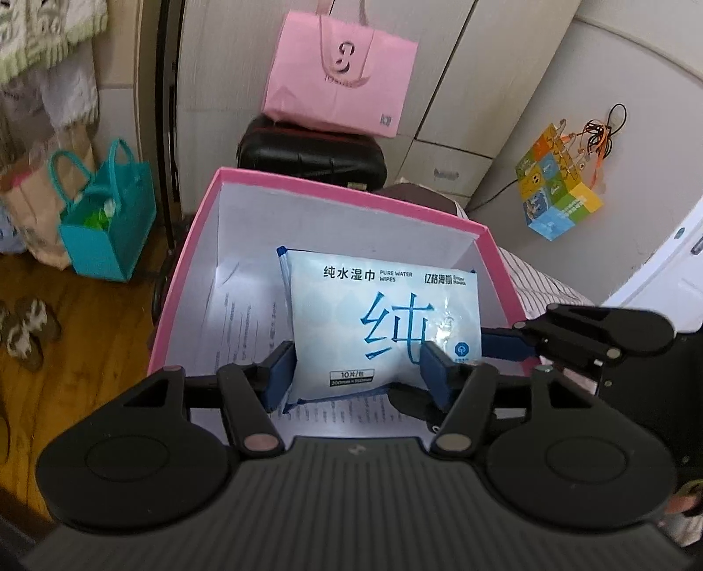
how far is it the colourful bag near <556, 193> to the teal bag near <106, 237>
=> About 41.3 in
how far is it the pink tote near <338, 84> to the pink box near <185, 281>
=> About 25.5 in
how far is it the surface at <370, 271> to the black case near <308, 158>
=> About 23.5 in
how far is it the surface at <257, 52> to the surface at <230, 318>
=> About 27.5 in
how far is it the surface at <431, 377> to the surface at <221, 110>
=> About 33.6 in
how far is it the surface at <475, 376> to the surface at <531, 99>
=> About 44.7 in
